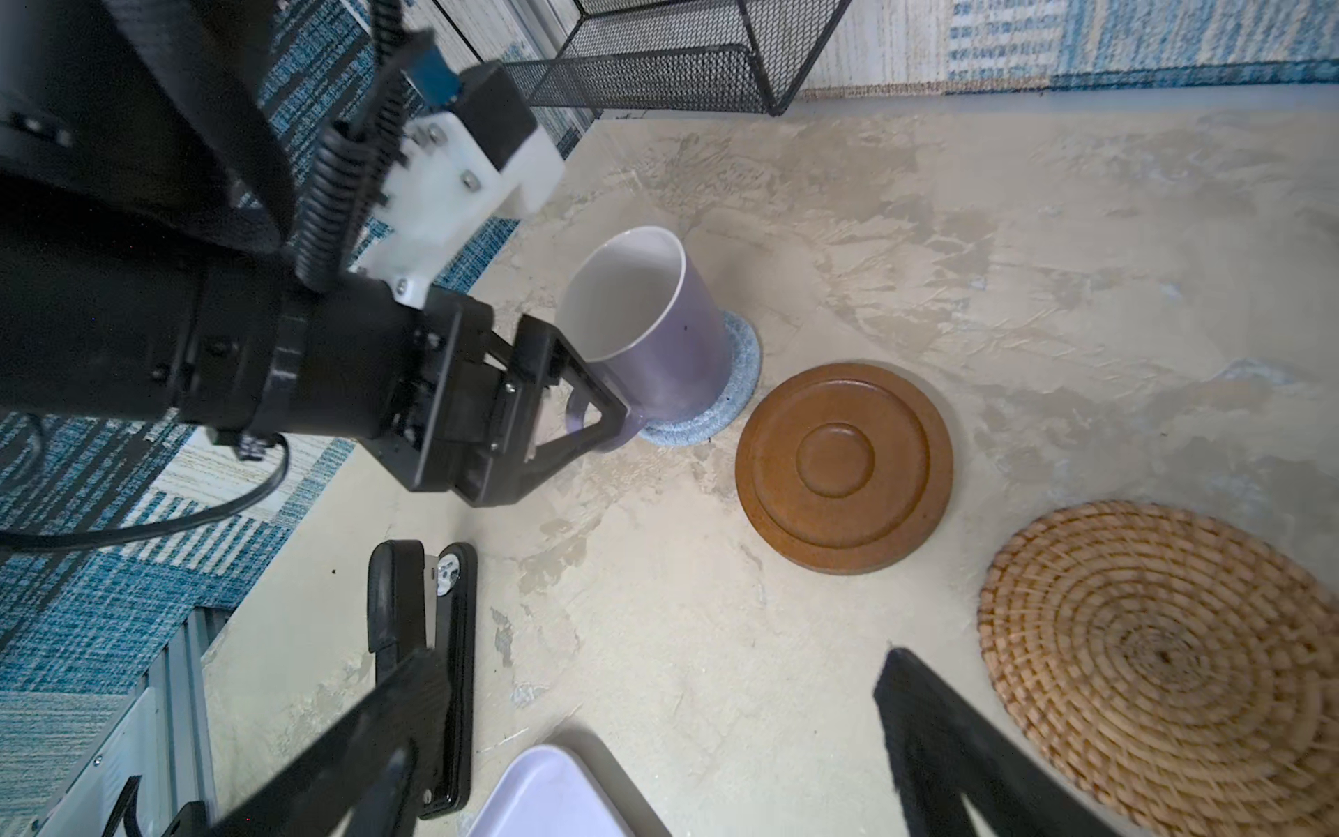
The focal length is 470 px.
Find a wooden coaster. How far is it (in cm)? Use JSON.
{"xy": [844, 460], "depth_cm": 25.2}
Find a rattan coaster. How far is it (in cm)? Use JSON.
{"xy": [1160, 637], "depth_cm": 17.3}
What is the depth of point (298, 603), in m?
0.44
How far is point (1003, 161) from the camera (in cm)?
29.2
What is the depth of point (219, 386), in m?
0.13
